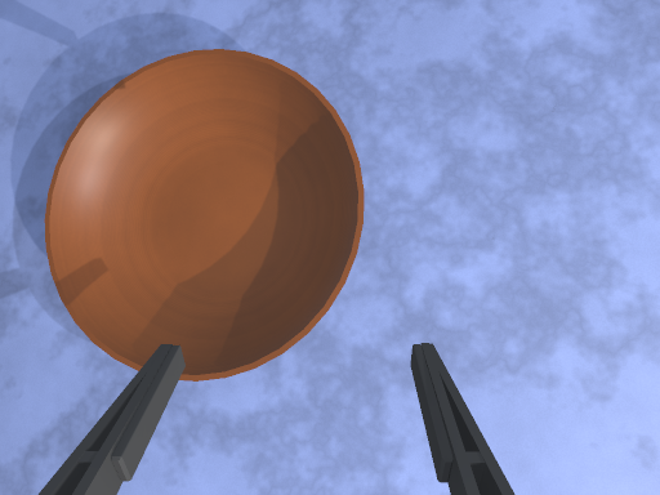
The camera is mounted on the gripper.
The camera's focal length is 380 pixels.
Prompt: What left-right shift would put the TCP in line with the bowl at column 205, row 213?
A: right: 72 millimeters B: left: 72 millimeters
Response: B

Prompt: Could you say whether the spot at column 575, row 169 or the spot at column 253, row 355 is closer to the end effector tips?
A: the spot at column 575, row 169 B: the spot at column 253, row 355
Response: B

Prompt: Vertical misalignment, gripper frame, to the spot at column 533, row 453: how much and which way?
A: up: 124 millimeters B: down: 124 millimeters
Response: B

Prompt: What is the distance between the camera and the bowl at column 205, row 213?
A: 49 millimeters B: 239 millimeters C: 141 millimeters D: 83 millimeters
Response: B

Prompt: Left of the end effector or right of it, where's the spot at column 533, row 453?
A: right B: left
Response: A

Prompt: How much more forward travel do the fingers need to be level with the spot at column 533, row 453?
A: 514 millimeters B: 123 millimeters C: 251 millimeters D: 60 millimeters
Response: D

